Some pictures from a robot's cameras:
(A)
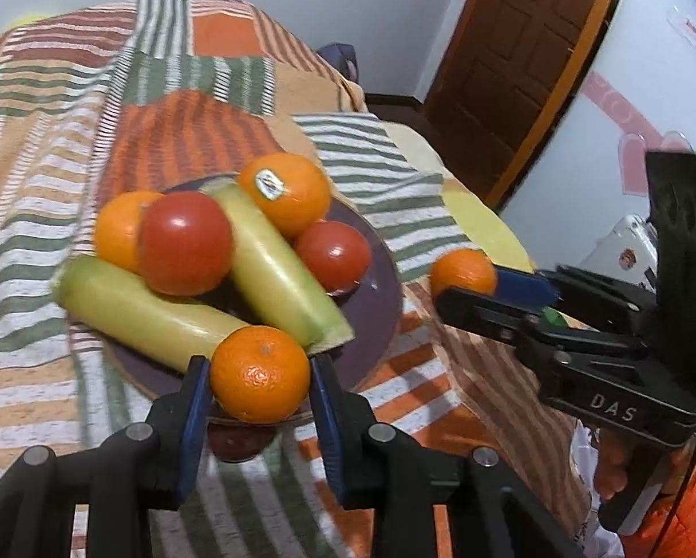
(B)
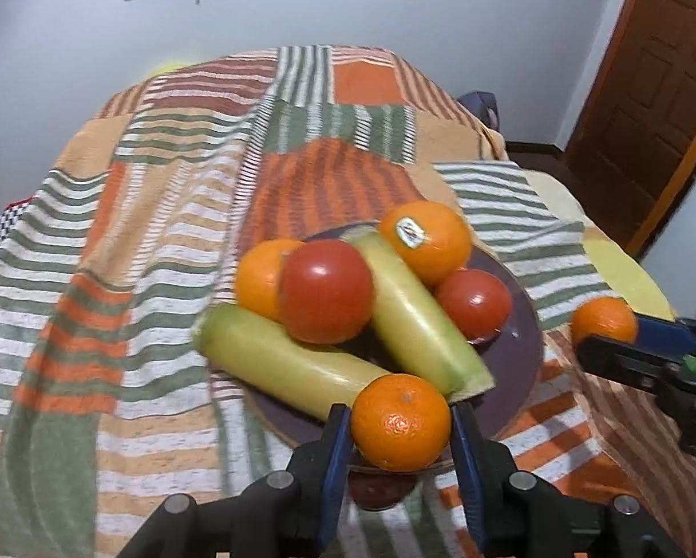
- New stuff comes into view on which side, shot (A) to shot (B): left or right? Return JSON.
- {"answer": "left"}
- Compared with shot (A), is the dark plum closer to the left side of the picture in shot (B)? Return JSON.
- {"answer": "no"}
